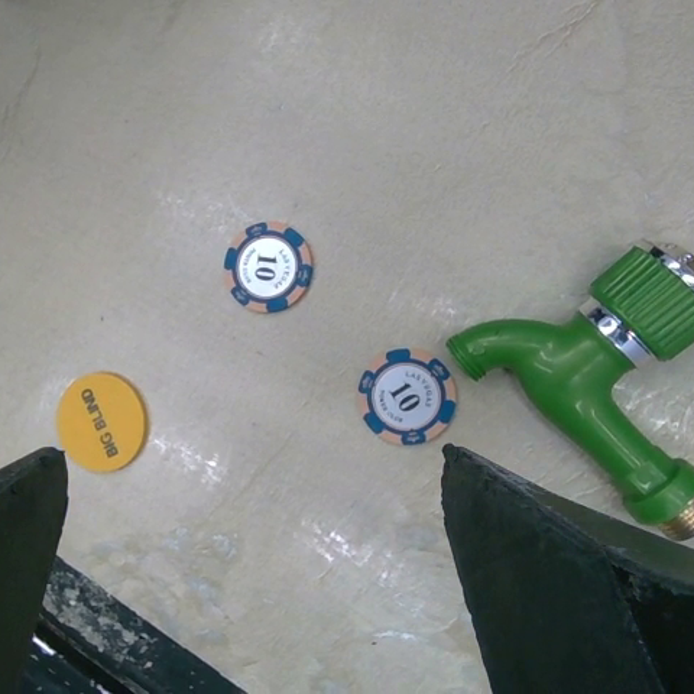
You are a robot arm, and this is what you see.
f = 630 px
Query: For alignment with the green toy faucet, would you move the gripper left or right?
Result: right
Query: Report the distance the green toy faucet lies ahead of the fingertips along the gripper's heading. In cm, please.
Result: roughly 7.0 cm
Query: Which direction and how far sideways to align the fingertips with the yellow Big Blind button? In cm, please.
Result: left: 7.4 cm
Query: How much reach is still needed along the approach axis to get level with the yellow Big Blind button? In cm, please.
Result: roughly 10.3 cm
